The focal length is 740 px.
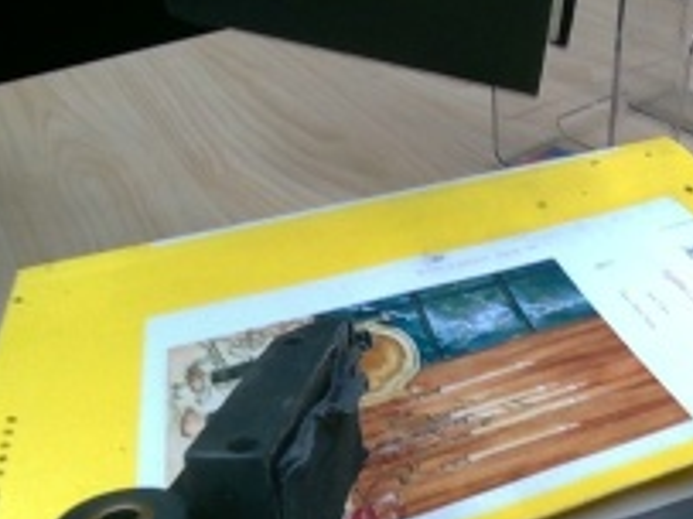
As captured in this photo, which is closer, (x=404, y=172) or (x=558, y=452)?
(x=558, y=452)

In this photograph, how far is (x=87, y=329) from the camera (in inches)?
8.69

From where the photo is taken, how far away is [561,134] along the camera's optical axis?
1.329 ft

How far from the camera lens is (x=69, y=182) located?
430 millimetres

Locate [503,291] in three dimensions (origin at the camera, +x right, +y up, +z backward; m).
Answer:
(0.044, -0.009, -0.202)

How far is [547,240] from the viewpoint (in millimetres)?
217

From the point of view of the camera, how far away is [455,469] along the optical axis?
155mm

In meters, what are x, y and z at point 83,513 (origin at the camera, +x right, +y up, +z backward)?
(-0.023, -0.023, -0.070)

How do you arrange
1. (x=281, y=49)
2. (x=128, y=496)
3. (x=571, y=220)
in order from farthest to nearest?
(x=281, y=49)
(x=571, y=220)
(x=128, y=496)

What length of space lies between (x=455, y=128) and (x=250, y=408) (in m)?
0.37

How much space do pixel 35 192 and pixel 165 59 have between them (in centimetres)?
17.5

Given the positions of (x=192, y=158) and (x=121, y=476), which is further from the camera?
(x=192, y=158)

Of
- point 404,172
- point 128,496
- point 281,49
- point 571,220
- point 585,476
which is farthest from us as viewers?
point 281,49

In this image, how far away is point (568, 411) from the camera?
16.1 centimetres

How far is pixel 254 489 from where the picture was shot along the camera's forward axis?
0.229 feet

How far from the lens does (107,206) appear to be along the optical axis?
0.41 meters

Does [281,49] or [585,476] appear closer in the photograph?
[585,476]

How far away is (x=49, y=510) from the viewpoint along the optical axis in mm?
172

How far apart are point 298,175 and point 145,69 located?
0.20 metres

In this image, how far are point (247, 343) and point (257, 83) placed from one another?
0.33 metres

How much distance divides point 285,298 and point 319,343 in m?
0.12

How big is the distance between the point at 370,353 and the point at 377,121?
0.28 meters

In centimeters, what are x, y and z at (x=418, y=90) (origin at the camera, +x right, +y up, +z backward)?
(4.7, 10.5, -47.3)
